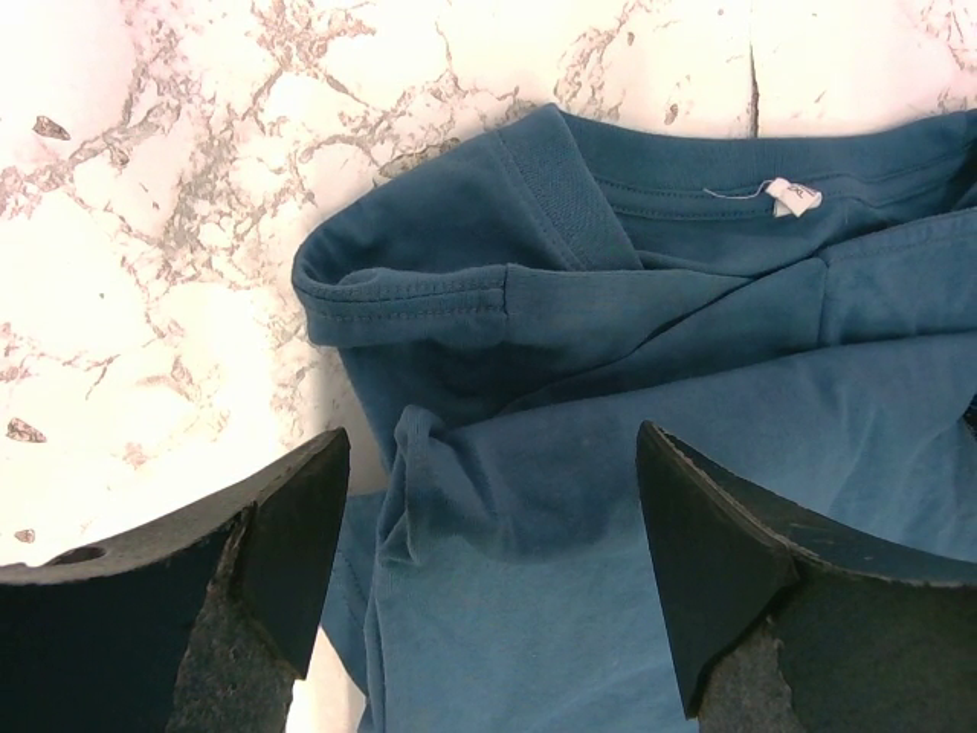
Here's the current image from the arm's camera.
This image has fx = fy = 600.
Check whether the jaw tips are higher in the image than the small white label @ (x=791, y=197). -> no
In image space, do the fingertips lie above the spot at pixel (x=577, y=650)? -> yes
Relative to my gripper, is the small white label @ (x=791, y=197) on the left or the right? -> right
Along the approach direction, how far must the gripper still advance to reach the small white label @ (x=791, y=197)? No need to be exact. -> around 9 centimetres
